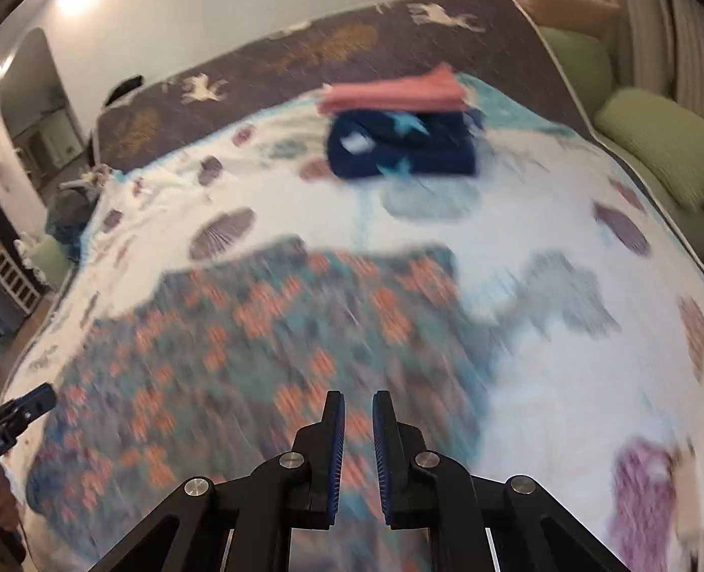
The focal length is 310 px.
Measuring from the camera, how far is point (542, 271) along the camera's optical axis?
22.2 centimetres

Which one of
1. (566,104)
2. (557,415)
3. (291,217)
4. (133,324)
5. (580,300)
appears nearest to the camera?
(557,415)

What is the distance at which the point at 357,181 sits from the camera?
1.229 feet

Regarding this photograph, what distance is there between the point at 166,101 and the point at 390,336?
4.698ft

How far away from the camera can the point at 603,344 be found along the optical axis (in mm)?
167

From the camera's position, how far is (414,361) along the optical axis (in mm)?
179

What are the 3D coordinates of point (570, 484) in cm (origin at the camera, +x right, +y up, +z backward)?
(11.6, -10.1, -10.8)

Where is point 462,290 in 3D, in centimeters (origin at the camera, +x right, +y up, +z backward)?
(7.9, -0.2, -21.4)

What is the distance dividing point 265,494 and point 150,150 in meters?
1.42

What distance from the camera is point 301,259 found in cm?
27.9

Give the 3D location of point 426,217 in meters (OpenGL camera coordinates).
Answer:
(0.072, 0.068, -0.295)

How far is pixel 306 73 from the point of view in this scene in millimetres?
860

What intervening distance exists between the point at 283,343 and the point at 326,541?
0.13 meters

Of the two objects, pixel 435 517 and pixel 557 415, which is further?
pixel 557 415

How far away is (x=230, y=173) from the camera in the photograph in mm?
764

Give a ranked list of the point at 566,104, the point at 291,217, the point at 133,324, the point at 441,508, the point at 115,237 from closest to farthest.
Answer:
the point at 441,508 < the point at 133,324 < the point at 291,217 < the point at 566,104 < the point at 115,237

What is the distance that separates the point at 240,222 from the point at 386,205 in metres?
0.20

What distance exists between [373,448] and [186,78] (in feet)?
4.88

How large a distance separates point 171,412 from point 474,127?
0.43 metres

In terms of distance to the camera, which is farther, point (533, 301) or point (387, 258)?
point (387, 258)

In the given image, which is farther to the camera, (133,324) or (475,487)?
(133,324)

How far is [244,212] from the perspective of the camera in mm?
412

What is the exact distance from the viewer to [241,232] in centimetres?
36.6
